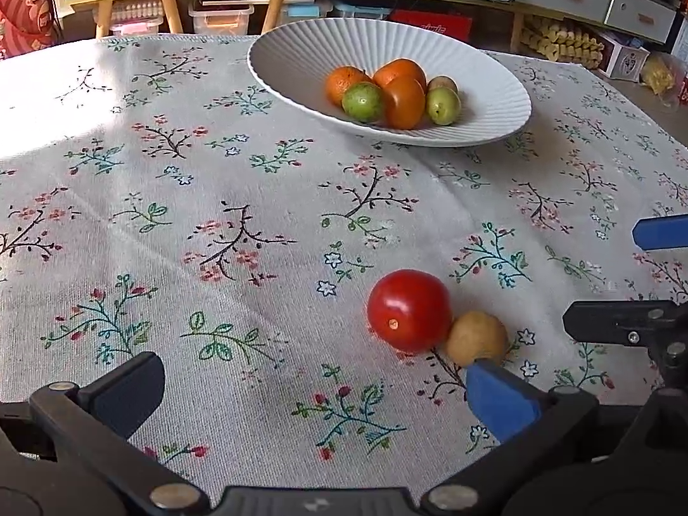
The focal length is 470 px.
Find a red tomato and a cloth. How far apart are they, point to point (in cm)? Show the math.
Red tomato: at (409, 304), depth ≈ 18.8 cm
Cloth: at (89, 204), depth ≈ 24.1 cm
Difference in the image plane ≈ 17.1 cm
Depth difference = 24.1 - 18.8 = 5.3 cm
Distance = √(difference in the image plane² + depth difference²) = √(17.1² + 5.3²) = 17.9 cm
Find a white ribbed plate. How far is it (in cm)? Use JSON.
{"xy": [293, 58], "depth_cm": 34.5}
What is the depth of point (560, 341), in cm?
20.8
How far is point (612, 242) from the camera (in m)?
0.275
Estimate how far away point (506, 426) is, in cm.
10.4
